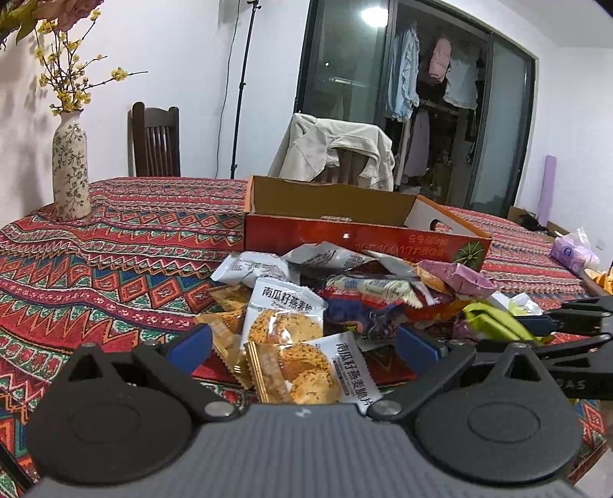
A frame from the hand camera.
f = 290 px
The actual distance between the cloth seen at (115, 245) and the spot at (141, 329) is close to 187mm.
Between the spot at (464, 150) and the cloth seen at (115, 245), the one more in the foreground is the cloth seen at (115, 245).
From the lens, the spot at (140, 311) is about 224mm away.
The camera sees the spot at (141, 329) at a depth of 201mm.
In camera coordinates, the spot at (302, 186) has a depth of 497mm.
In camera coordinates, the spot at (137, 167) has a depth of 794mm.
